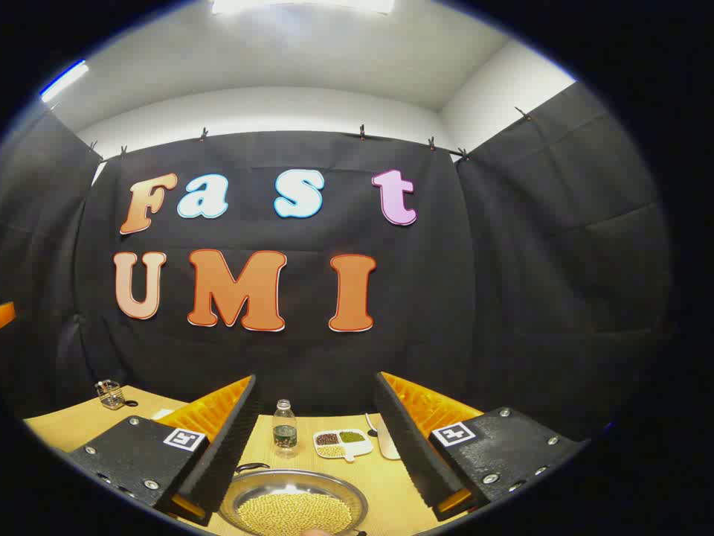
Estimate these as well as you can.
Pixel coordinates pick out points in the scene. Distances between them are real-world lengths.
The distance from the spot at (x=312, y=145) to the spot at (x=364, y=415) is 125.8 cm.
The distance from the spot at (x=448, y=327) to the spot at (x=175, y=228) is 116.6 cm.
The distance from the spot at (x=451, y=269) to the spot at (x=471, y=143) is 110.0 cm.
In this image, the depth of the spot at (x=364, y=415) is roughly 69.2 cm.
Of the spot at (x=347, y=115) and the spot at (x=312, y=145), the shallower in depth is the spot at (x=312, y=145).
